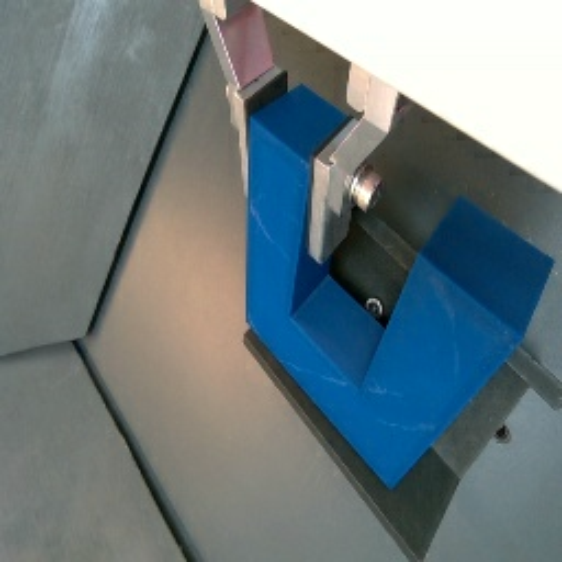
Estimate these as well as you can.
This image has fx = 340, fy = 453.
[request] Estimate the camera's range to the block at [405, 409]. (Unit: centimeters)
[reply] 12.9
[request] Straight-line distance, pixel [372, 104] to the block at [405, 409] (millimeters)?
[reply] 84
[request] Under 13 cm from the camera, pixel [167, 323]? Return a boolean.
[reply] false
